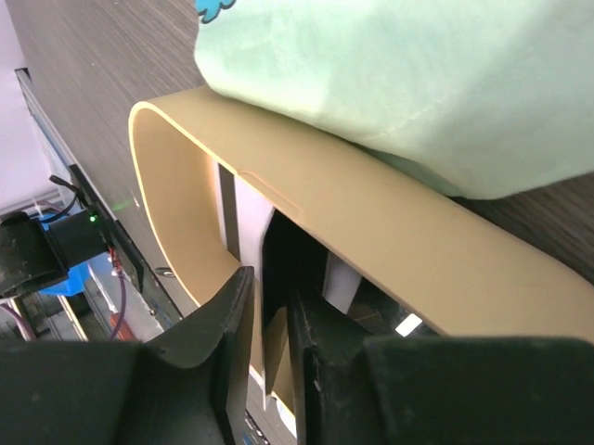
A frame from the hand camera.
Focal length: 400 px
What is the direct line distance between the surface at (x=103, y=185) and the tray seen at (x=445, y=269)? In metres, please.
0.459 m
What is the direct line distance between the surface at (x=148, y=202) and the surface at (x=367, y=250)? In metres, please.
0.134 m
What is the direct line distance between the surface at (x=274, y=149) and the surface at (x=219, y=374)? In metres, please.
0.073 m
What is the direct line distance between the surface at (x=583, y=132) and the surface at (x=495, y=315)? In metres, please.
0.038 m
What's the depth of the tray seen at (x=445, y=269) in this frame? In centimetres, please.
8.6 cm
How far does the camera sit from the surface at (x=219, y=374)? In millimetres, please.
58 mm
